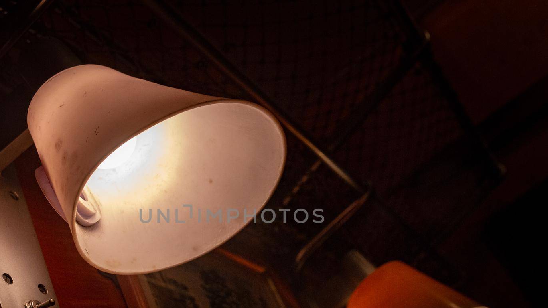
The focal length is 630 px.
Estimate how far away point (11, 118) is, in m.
0.389
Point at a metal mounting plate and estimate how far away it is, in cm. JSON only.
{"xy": [7, 256], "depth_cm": 37.0}
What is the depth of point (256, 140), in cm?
37.1
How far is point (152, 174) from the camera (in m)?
0.387
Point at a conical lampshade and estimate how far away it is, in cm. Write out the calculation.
Pixel: (151, 167)
Edge pixels: (35, 142), (272, 192)
Span in the image = sqrt((272 - 35)^2 + (192 - 142)^2) = 242 px
Real span ≈ 14.4 cm
Distance = focal length * real span / span in the image = 630 * 14.4 / 242 = 37.5 cm
